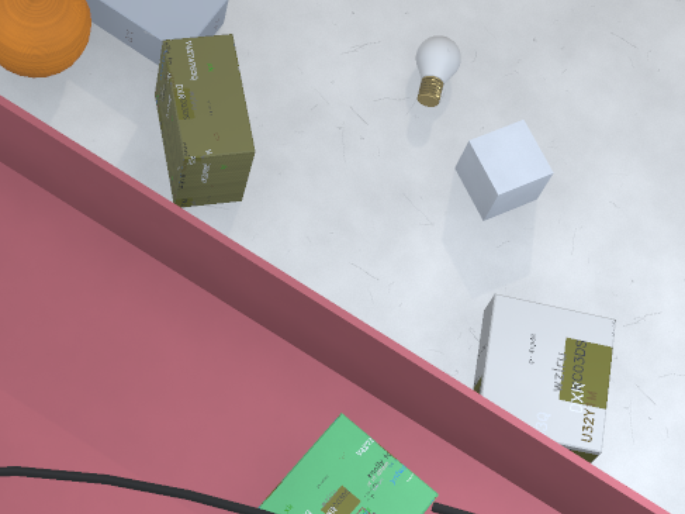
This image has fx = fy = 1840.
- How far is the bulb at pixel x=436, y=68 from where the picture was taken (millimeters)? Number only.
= 1102
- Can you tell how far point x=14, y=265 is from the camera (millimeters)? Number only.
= 1031
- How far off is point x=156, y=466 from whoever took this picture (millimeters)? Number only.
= 1000
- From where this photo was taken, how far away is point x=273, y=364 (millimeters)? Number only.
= 1034
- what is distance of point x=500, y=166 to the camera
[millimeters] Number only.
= 1067
